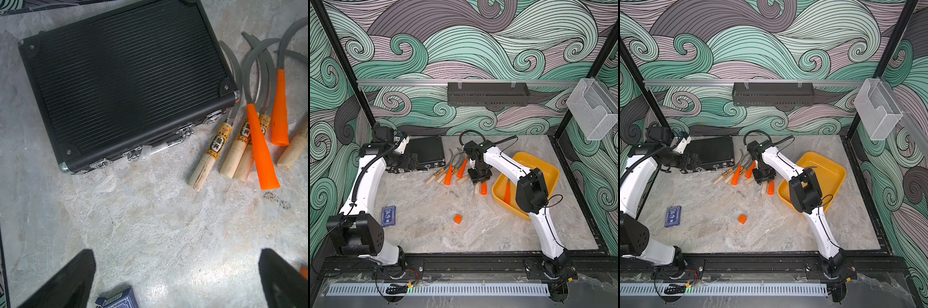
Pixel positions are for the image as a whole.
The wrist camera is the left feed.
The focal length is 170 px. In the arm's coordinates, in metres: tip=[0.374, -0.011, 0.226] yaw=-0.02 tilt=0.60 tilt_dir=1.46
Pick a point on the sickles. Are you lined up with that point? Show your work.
Sickles: pixel (263, 149)
Spot straight below the gripper: (169, 203)
Offset right in the image: about 0.157 m
Offset up in the image: about 0.085 m
Image right, in the arm's axes = (cos(yaw), sin(yaw)) = (cos(-0.02), sin(-0.02)) = (1.000, -0.020)
Image up, in the arm's axes = (-sin(yaw), cos(yaw)) = (0.020, 1.000)
Move = offset right * image right + offset up * image up = 0.157 * (1.000, -0.020) + 0.085 * (0.020, 1.000) = (0.159, 0.082) m
New position = tip + move = (0.374, -0.011) + (0.159, 0.082) = (0.533, 0.071) m
Length of the move = sqrt(0.159^2 + 0.082^2) = 0.179 m
Lined up (within 0.02 m)? 0.179 >= 0.02, so no
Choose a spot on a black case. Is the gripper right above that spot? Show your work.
Black case: pixel (125, 80)
Spot straight below the gripper: (169, 203)
Offset right in the image: about -0.070 m
Offset up in the image: about 0.181 m
Image right, in the arm's axes = (cos(yaw), sin(yaw)) = (cos(-0.02), sin(-0.02)) = (1.000, -0.020)
Image up, in the arm's axes = (-sin(yaw), cos(yaw)) = (0.020, 1.000)
Move = offset right * image right + offset up * image up = -0.070 * (1.000, -0.020) + 0.181 * (0.020, 1.000) = (-0.066, 0.182) m
New position = tip + move = (0.374, -0.011) + (-0.066, 0.182) = (0.308, 0.171) m
Length of the move = sqrt((-0.066)^2 + 0.182^2) = 0.194 m
Lined up (within 0.02 m)? 0.194 >= 0.02, so no
